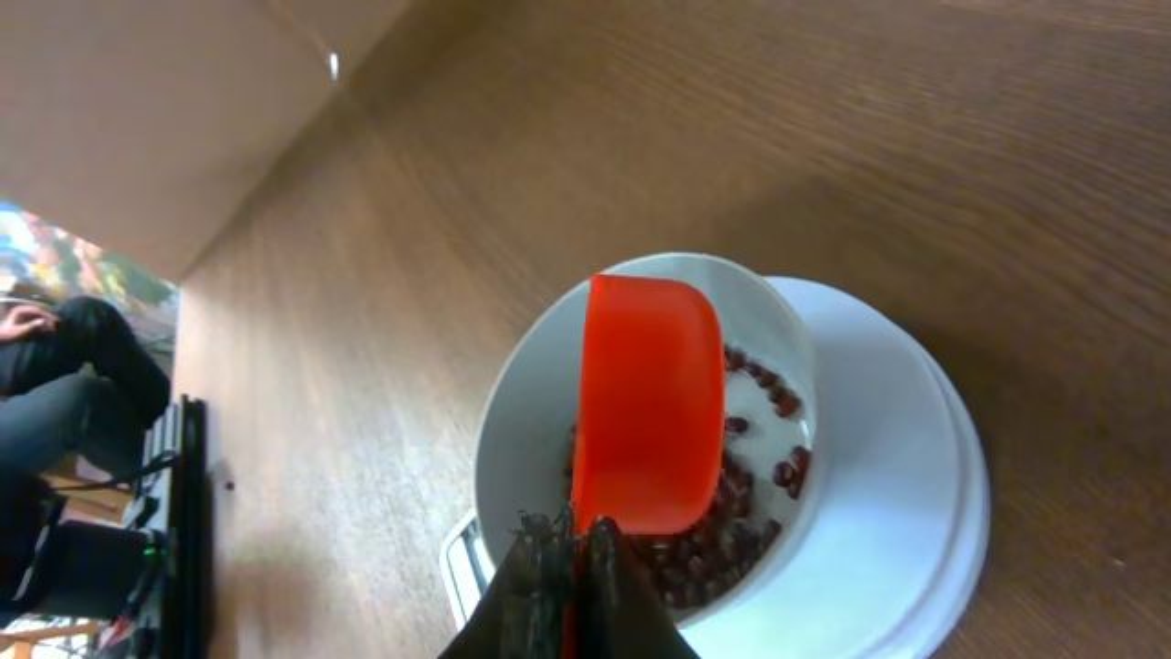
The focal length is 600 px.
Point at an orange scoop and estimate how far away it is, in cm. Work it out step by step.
Position in the image: (652, 354)
Edge pixels: (580, 402), (723, 413)
Size in the image = sqrt((723 - 580)**2 + (413 - 402)**2) = 143 px
True size ~ 2.7 cm
Depth = focal length * true size / size in the image = 600 * 2.7 / 143 = 11.3 cm
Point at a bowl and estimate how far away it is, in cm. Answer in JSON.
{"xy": [531, 410], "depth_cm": 22.3}
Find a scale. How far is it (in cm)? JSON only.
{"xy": [868, 595], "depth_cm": 16.5}
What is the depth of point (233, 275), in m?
0.74
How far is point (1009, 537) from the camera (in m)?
0.18
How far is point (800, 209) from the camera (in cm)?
28.2
